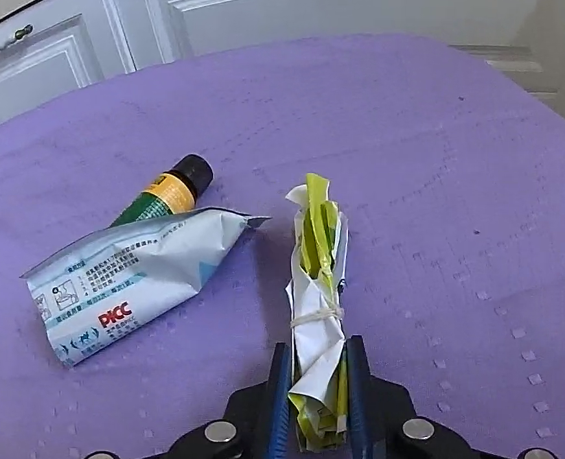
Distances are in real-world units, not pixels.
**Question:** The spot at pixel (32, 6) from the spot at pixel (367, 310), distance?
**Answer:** 65.4 centimetres.

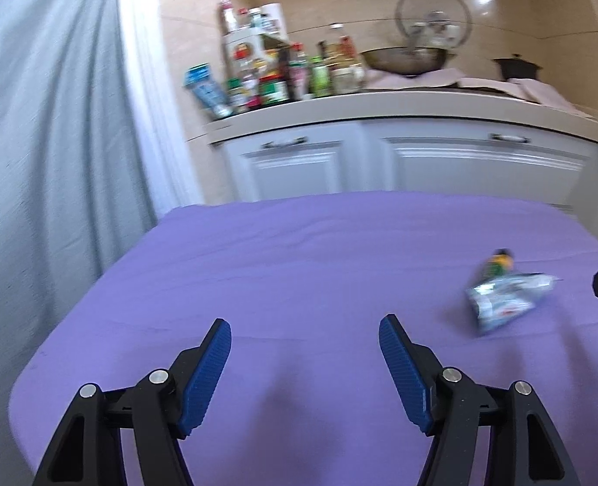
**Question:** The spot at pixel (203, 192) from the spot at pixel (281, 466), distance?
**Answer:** 68.1 centimetres.

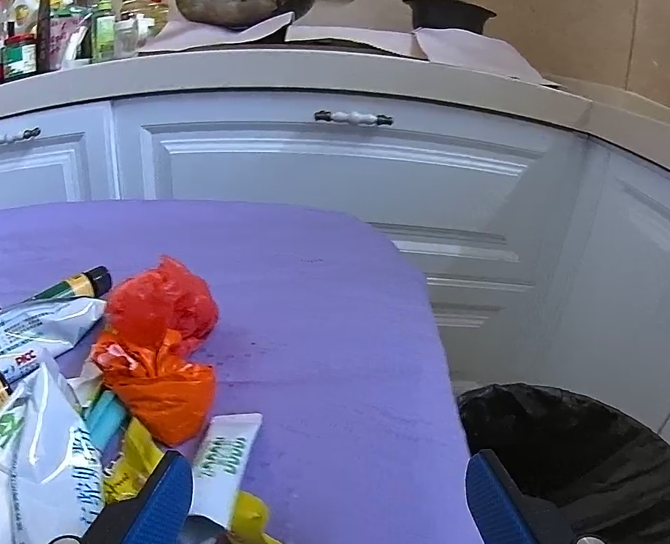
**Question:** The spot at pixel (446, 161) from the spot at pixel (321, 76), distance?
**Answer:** 24.4 centimetres.

